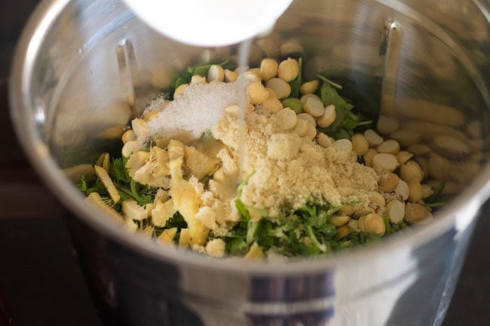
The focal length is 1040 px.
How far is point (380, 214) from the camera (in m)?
0.381
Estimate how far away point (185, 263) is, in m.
0.291
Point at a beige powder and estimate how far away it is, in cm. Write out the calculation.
Location: (292, 168)
Edge pixels: (213, 135), (367, 195)
Size in the image = √((367 - 213)² + (195 - 135)²) = 165 px
Real size ≈ 6.0 cm
Distance from the camera = focal length · real size / size in the image = 1040 · 6.0 / 165 = 37.8 cm
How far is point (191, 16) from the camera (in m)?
0.330
